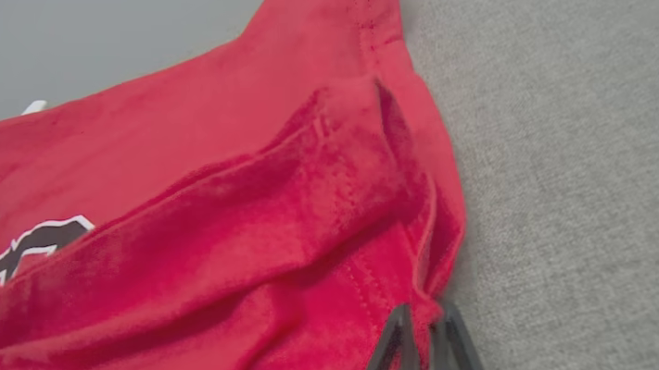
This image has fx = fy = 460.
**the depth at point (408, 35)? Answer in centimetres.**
19 cm

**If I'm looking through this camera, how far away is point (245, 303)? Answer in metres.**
0.12 m

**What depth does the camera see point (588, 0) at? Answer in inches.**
6 in

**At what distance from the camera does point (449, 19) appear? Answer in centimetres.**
19 cm

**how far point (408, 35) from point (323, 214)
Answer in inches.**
4 in

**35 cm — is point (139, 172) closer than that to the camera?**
yep

